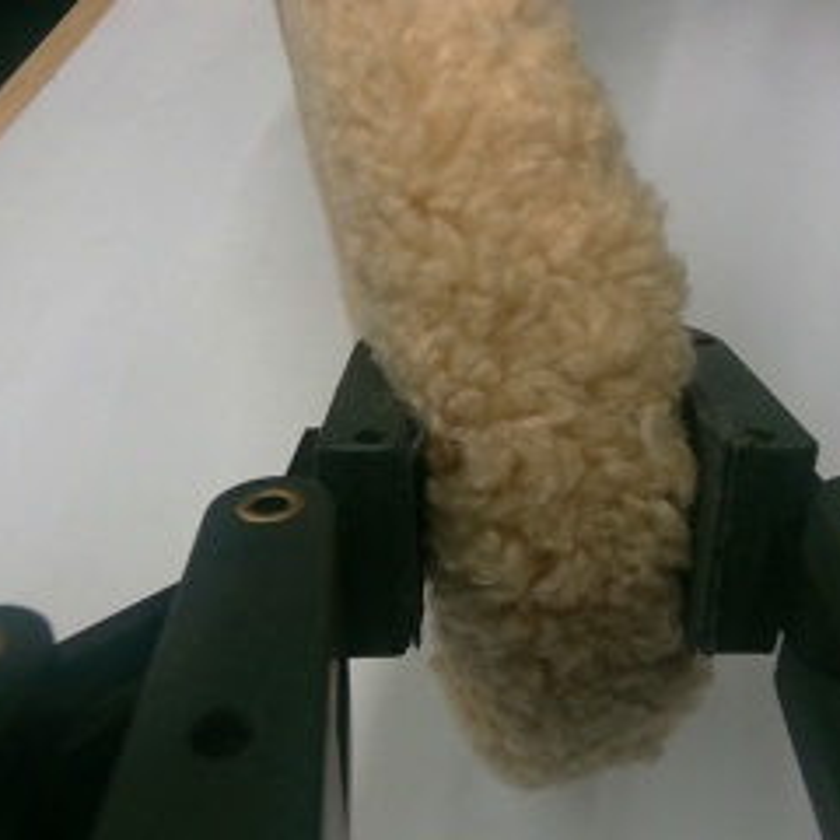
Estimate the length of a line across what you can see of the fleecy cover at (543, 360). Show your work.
Actual size ≈ 3.5 cm
Opposite edges: (403, 395), (681, 327)
Size in pixels = sqrt((681 - 403)^2 + (395 - 327)^2) = 286 px
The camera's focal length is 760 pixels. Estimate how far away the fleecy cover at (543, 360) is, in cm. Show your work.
Depth = focal length * actual size / size in pixels = 760 * 3.5 / 286 = 9.3 cm
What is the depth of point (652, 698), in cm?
10.1
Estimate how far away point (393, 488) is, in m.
0.085
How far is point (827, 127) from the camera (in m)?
0.227
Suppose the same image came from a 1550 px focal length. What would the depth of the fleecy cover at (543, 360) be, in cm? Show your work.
Depth = focal length * actual size / size in pixels = 1550 * 3.5 / 286 = 19.0 cm
